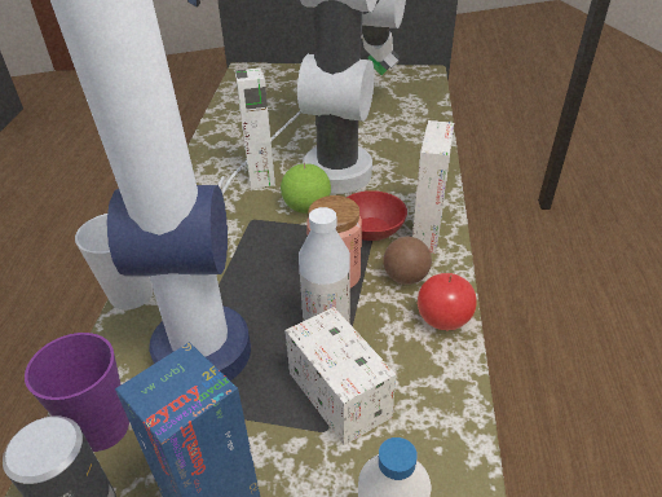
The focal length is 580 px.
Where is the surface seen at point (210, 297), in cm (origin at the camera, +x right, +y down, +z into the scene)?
(-13.3, 5.4, 64.0)

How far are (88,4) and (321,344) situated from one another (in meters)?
0.386

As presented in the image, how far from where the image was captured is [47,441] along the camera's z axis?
49.8 cm

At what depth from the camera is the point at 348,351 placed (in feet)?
2.057

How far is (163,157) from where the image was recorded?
19.97 inches

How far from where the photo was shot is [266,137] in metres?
0.962

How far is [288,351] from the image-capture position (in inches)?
26.43

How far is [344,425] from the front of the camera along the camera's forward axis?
601 mm

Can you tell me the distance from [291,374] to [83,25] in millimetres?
435

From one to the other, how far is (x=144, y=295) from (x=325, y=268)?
0.289m

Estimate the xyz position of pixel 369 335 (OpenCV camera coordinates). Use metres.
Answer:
(0.049, 0.113, 0.749)

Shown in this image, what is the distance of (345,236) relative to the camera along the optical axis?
2.455ft

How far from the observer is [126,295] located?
77.4 centimetres

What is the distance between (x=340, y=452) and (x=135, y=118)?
39.3 cm

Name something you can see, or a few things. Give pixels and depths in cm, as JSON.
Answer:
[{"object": "box", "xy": [340, 374], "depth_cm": 60.3}, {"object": "bottle", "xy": [323, 267], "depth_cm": 65.1}, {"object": "can", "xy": [61, 478], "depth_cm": 48.4}, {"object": "bowl", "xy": [379, 214], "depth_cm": 93.7}]
